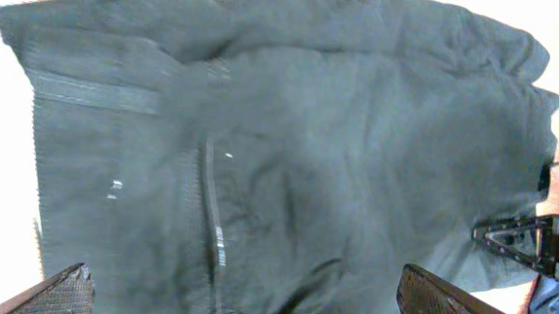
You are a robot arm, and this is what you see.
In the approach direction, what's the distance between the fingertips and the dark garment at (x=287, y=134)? Approx. 16.2 cm
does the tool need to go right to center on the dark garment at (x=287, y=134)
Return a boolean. True
